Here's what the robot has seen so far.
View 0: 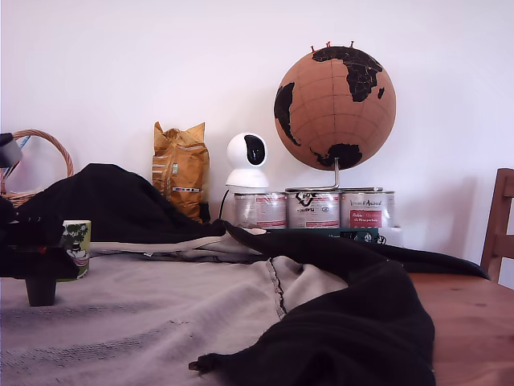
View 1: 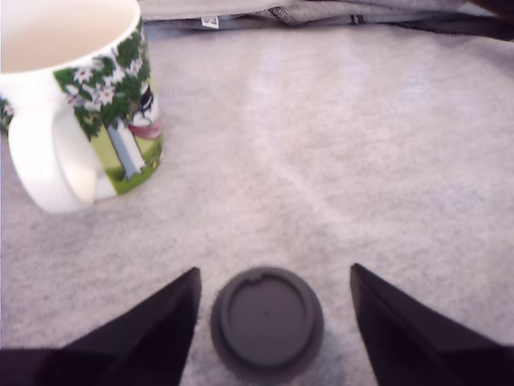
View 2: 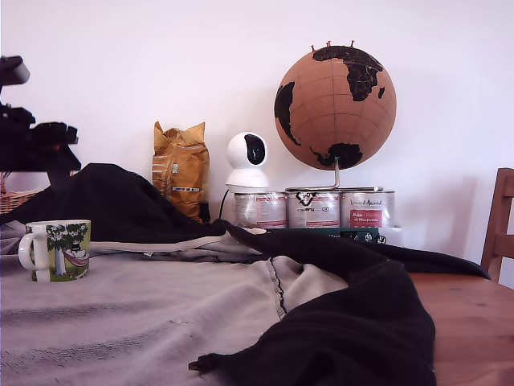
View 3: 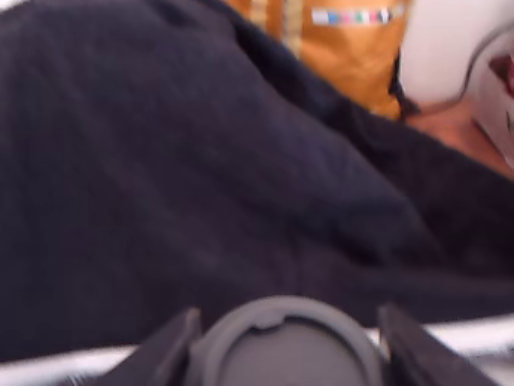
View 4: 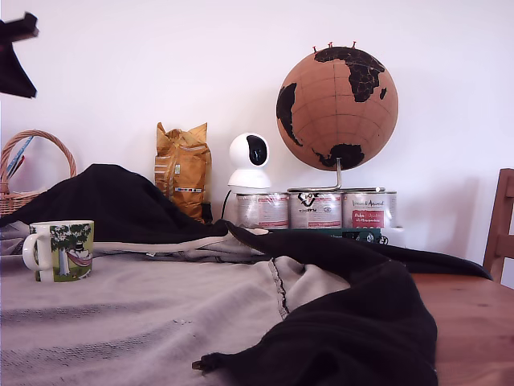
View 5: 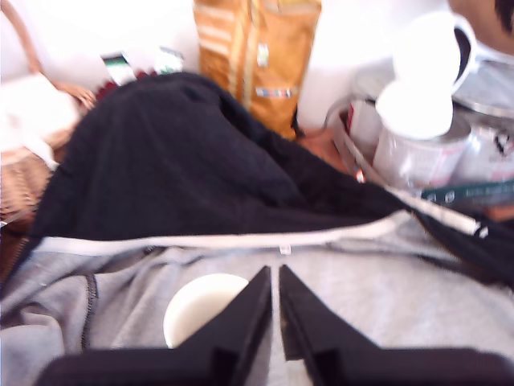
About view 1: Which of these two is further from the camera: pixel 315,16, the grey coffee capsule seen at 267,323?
Pixel 315,16
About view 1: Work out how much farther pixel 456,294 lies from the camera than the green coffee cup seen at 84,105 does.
0.022 m
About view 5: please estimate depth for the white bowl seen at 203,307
0.304 m
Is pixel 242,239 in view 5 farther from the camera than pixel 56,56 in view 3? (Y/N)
Y
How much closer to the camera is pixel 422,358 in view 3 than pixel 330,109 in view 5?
0.497 m
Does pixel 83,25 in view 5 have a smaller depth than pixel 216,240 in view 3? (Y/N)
N
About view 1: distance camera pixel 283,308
0.122 m
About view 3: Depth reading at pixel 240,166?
0.301 m
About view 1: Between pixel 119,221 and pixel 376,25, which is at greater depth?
Pixel 376,25
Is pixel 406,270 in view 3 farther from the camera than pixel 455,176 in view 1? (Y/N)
Y
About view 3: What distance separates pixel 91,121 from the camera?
0.271 m
